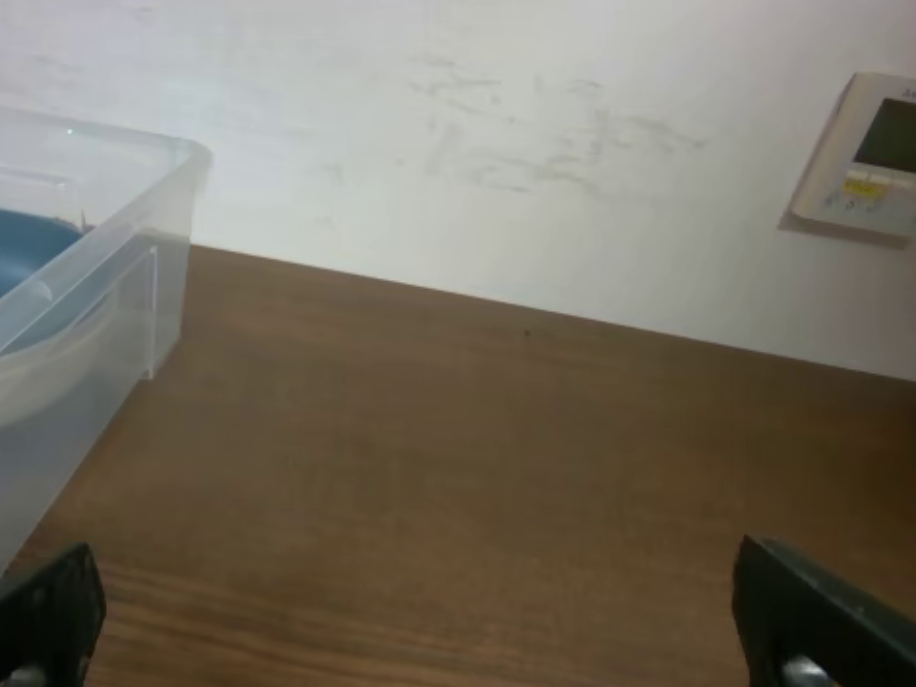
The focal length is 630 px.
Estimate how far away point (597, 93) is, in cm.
54.1
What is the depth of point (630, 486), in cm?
40.7
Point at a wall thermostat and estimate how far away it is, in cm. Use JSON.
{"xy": [905, 153], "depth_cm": 52.5}
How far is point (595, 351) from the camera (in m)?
0.571
